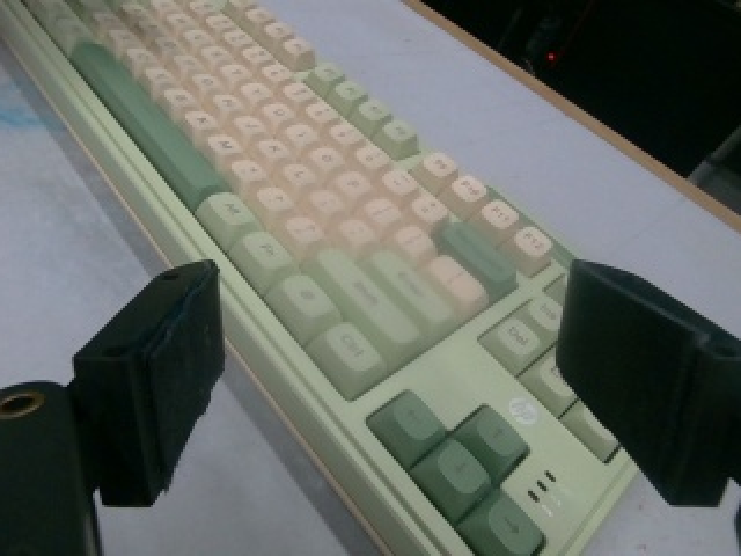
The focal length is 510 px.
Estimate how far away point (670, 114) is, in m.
1.50
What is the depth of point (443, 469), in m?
0.14
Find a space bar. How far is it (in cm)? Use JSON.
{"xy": [184, 167], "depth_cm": 19.6}
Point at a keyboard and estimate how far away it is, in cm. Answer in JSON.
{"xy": [394, 272], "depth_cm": 18.8}
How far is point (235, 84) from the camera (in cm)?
25.1
